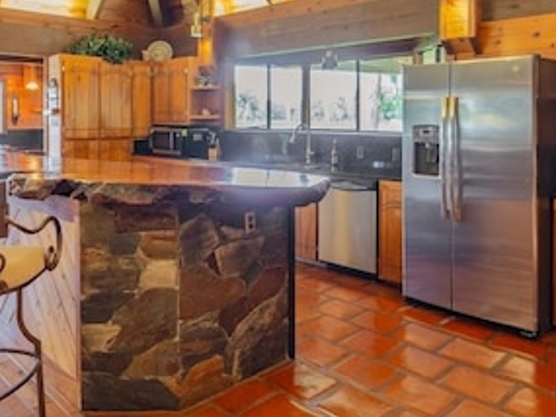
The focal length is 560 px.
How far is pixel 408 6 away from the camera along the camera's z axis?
189 inches

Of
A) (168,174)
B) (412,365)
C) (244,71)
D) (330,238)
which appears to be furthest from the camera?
(244,71)

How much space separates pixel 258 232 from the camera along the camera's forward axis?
283 cm

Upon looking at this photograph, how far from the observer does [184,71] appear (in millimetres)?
6673

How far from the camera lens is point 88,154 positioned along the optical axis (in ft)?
22.7

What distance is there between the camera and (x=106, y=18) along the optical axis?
6961 millimetres

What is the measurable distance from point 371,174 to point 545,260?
1666 mm

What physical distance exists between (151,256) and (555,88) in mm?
2747

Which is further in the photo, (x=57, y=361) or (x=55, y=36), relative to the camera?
(x=55, y=36)

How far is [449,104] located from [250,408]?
7.42 ft

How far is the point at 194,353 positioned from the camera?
2.68 metres

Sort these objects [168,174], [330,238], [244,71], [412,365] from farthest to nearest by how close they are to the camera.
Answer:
[244,71] → [330,238] → [412,365] → [168,174]

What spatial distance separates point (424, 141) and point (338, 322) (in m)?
1.37

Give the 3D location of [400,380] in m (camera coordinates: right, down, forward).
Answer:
(0.62, 0.86, 3.01)

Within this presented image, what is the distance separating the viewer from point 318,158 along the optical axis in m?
5.63

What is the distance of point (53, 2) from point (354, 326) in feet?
17.7

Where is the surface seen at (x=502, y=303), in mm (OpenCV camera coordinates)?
(1409, 573, 3692)

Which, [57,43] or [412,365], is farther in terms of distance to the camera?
[57,43]

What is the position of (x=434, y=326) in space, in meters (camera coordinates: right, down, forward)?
(1.00, 0.74, 3.79)

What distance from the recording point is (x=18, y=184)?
2215 millimetres

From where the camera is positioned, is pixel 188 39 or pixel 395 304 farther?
pixel 188 39

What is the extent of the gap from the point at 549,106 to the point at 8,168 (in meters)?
3.19

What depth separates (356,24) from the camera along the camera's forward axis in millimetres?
5207
